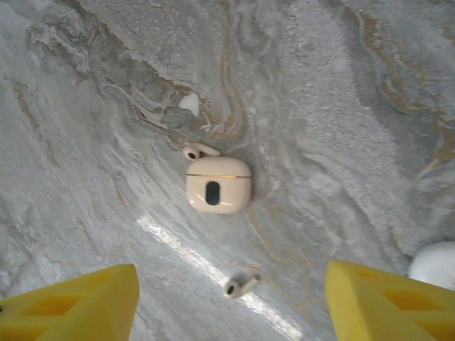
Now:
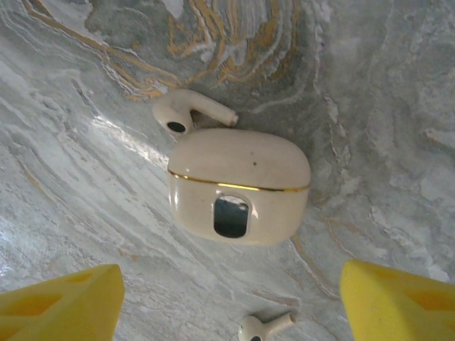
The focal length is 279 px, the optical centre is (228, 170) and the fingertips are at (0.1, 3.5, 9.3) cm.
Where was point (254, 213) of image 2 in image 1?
[222, 189]
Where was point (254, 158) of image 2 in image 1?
[222, 164]
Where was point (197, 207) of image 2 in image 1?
[197, 189]
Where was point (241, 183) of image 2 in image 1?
[216, 174]
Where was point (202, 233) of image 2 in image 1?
[199, 205]
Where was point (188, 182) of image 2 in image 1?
[194, 176]
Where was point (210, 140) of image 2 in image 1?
[205, 160]
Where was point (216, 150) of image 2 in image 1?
[207, 162]
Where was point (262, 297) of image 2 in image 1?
[238, 265]
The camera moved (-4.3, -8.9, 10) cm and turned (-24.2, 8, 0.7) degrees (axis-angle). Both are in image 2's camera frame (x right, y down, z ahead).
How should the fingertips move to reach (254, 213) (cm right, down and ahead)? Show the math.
Match in image 1: (222, 189)
Lens distortion: small
With the camera's turn undone = (222, 189) rotated by (24.2, -8, -0.7) degrees = (180, 66)
Parallax in y = 66 − 213 = -147 px
Pixels from centre = 66 − 170 = -104 px
Depth = (focal length × move down − pixels from centre × move ahead) ÷ parallax = (279 × (-8.9) − (-104) × 10) ÷ (-147) = (-2483.1 − (-1040)) ÷ (-147) = -1443.1 ÷ (-147) = 9.8 cm
Right of the camera = (x − centre x) × depth ÷ focal length = (254 − 228) × 9.8 ÷ 279 = 0.9 cm
Down from the camera = (y − centre y) × depth ÷ focal length = (213 − 170) × 9.8 ÷ 279 = 1.5 cm
From the fingertips = (right, down, depth) − fingertips = (0.9, 1.5, 9.8) − (0.1, 3.5, 9.3) = (0.8, -2.0, 0.5) cm
Between the fingers? maybe
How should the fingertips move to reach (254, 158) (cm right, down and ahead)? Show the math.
Match in image 1: (222, 164)
Lens distortion: small
With the camera's turn undone = (222, 164) rotated by (24.2, -8, -0.7) degrees = (178, 36)
Parallax in y = 36 − 158 = -122 px
Pixels from centre = 36 − 170 = -134 px
Depth = (focal length × move down − pixels from centre × move ahead) ÷ parallax = (279 × (-8.9) − (-134) × 10) ÷ (-122) = (-2483.1 − (-1340)) ÷ (-122) = -1143.1 ÷ (-122) = 9.4 cm
Right of the camera = (x − centre x) × depth ÷ focal length = (254 − 228) × 9.4 ÷ 279 = 0.9 cm
Down from the camera = (y − centre y) × depth ÷ focal length = (158 − 170) × 9.4 ÷ 279 = -0.4 cm
From the fingertips = (right, down, depth) − fingertips = (0.9, -0.4, 9.4) − (0.1, 3.5, 9.3) = (0.8, -3.9, 0.1) cm
Between the fingers? no
